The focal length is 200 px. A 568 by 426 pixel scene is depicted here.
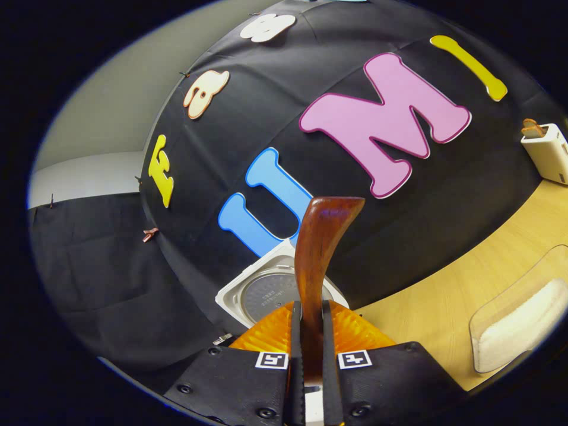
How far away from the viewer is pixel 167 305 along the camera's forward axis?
0.492 m

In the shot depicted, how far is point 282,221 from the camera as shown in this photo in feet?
1.678

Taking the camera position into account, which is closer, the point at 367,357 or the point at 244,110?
the point at 367,357

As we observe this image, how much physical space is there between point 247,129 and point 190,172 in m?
0.294

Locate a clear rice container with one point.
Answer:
(523, 320)

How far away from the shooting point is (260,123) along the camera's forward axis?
0.468m

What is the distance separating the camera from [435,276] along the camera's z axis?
41.2 cm

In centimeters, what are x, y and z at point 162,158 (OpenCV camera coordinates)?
(-56.4, -28.5, 70.9)

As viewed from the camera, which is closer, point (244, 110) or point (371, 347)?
point (371, 347)

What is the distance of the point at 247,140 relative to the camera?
497 millimetres

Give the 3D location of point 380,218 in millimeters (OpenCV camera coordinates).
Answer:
(234, 13, 419)

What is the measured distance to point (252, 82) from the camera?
1.459 feet

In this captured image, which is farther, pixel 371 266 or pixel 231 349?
pixel 371 266

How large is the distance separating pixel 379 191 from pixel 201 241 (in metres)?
0.637

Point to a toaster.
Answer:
(550, 150)

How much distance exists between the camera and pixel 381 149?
1.183 ft

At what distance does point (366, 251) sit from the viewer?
0.464m

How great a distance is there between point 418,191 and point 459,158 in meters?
0.153

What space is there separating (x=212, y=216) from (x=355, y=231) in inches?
18.06
